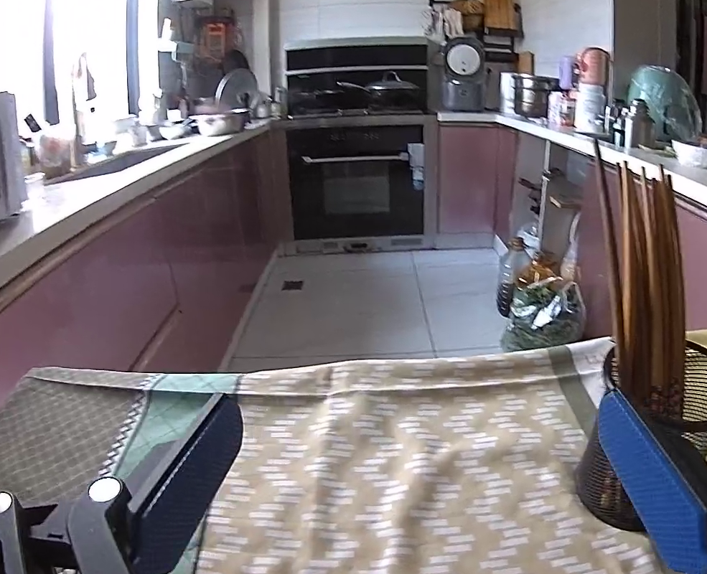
Input: quick q: the point at x=251, y=224 under 900 millimeters from the cam? True or false?
Output: false
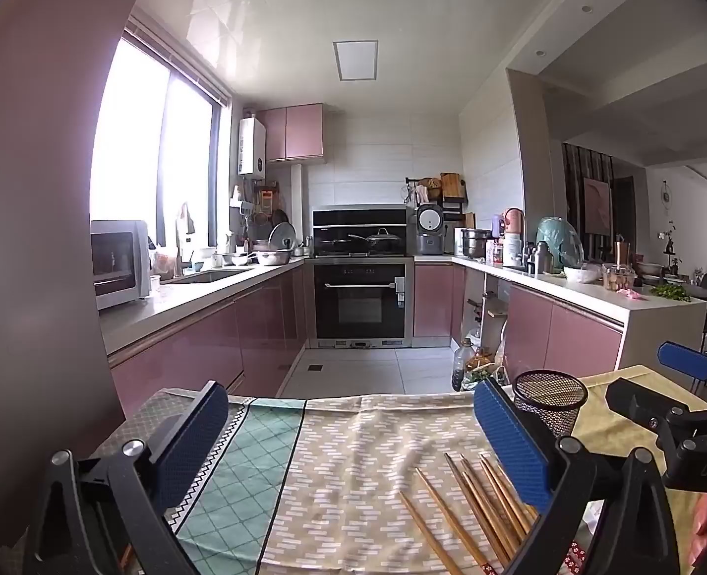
Input: quick q: the point at x=245, y=347 under 3000 millimeters from the cam? True or false?
Output: true
